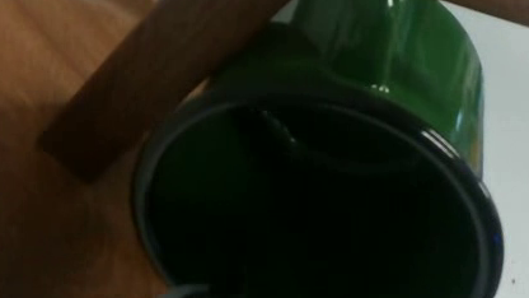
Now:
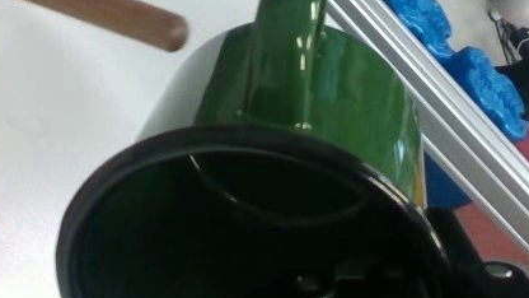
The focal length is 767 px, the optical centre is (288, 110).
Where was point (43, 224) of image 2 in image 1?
hidden
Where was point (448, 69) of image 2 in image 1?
out of view
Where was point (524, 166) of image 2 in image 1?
out of view
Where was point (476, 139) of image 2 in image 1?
out of view
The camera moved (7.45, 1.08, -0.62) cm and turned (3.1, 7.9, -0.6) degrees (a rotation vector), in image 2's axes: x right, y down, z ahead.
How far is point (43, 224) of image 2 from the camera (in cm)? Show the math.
In image 1: hidden, so can't triangulate
Estimated depth ≈ 34.8 cm
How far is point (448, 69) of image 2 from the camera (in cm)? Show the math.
In image 1: out of view, so can't triangulate
Estimated depth ≈ 97.8 cm
